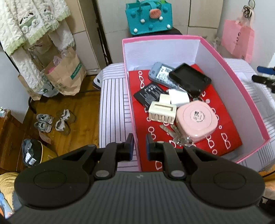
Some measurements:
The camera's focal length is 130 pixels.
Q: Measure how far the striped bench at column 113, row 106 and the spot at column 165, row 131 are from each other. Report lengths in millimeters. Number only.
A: 128
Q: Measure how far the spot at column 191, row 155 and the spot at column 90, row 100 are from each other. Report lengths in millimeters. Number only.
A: 1207
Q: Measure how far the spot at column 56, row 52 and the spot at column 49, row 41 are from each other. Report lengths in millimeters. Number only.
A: 147
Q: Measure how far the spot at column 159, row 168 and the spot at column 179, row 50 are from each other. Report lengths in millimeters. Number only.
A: 279
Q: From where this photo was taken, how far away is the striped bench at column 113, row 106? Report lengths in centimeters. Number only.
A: 29
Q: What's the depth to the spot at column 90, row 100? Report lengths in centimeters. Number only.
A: 117
